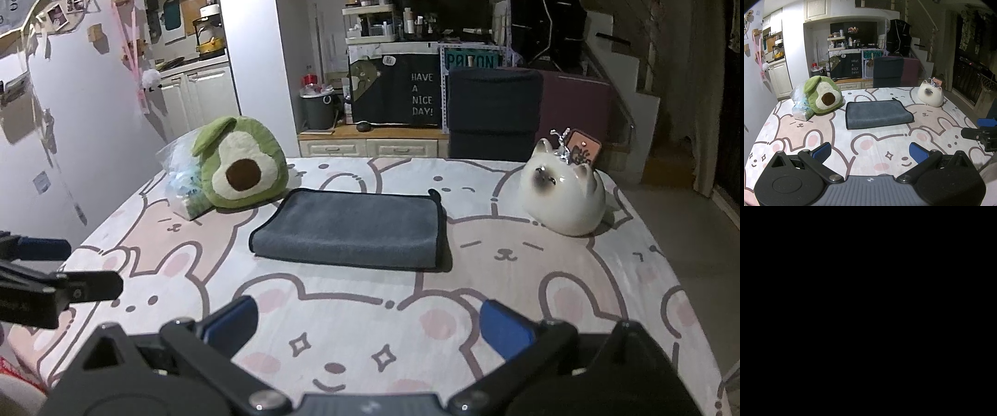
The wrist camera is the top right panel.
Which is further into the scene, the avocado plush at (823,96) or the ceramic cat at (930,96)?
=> The ceramic cat
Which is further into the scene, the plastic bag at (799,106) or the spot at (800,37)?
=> The spot at (800,37)
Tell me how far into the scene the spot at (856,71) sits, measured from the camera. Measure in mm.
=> 2146mm
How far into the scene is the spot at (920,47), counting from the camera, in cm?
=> 190.5cm
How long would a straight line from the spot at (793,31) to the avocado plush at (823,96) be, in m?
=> 1.931m
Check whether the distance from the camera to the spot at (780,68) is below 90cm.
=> No
